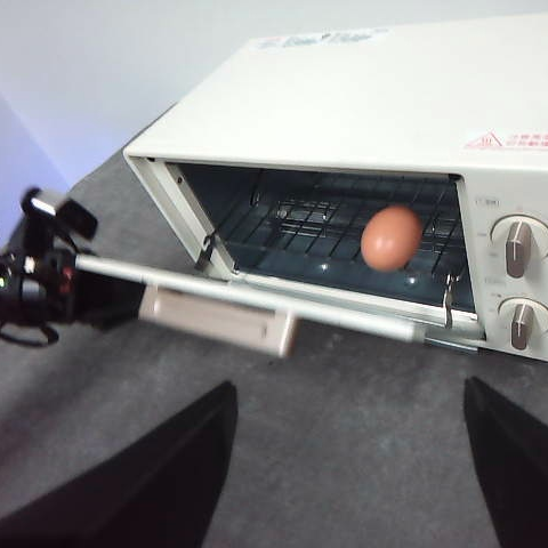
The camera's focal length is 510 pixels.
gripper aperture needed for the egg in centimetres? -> 5.4 centimetres
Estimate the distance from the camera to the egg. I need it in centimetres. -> 39.1 centimetres
